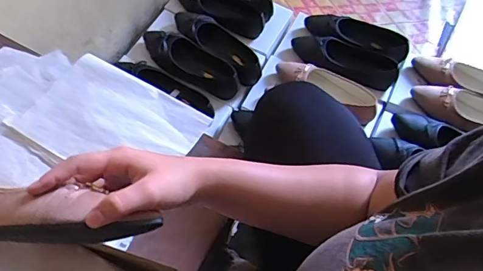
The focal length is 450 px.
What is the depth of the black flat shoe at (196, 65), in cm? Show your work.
Edges: (143, 35), (237, 92)
Physical span across the line of sight ≈ 24.6 cm
Span in pixels = √((237 - 143)² + (92 - 35)²) = 110 px
Depth = focal length × physical span / span in pixels = 450 × 24.6 / 110 = 100.6 cm
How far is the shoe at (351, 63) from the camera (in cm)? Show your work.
Edges: (291, 40), (397, 78)
Physical span across the line of sight ≈ 25.9 cm
Span in pixels = √((397 - 291)² + (78 - 40)²) = 113 px
Depth = focal length × physical span / span in pixels = 450 × 25.9 / 113 = 103.1 cm
